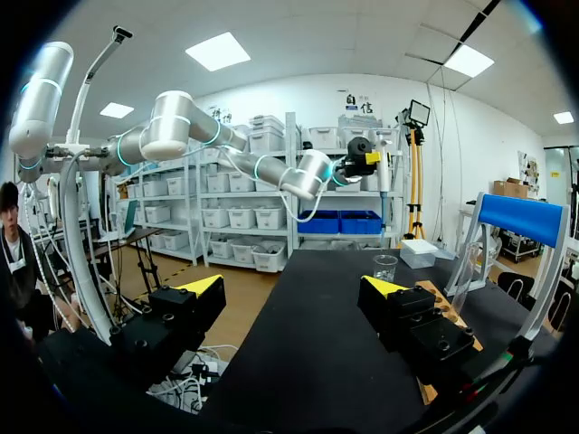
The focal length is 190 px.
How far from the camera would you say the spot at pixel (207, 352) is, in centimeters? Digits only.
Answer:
87.8
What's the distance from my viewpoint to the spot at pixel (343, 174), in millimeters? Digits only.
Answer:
577
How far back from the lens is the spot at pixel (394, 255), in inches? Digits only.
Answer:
26.4
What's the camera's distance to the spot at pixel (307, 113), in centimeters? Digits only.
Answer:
229.3
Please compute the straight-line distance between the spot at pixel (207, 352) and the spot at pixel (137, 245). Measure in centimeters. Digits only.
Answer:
98.4
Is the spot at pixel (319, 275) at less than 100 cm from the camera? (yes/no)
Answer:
Yes.
